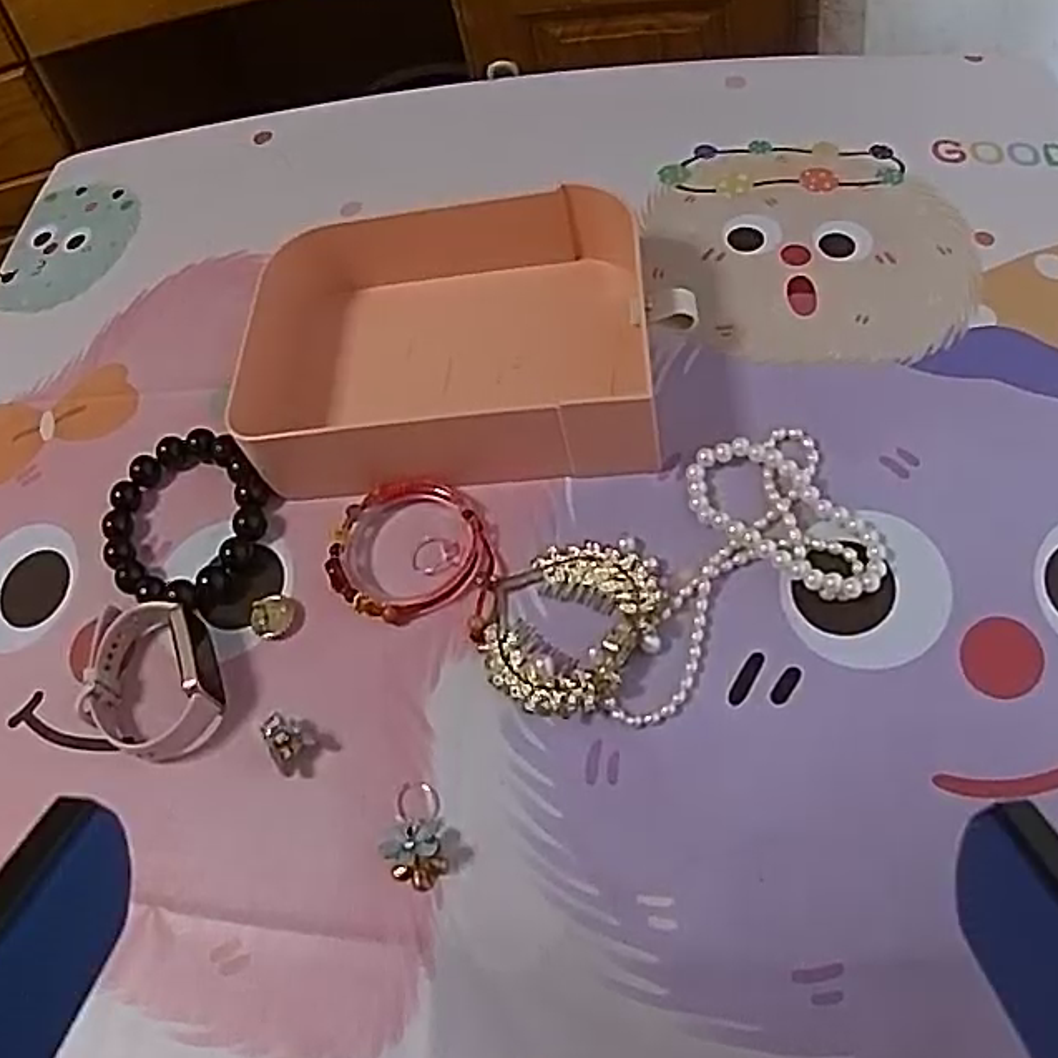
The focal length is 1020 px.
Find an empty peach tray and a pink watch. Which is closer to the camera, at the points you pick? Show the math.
Empty peach tray: pixel (274, 409), depth ≈ 44.2 cm
Pink watch: pixel (158, 685), depth ≈ 39.9 cm
Comparison: 39.9 < 44.2
Closer to the camera: pink watch
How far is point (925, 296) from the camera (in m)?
0.445
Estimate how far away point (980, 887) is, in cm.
10.4
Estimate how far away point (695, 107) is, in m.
0.546
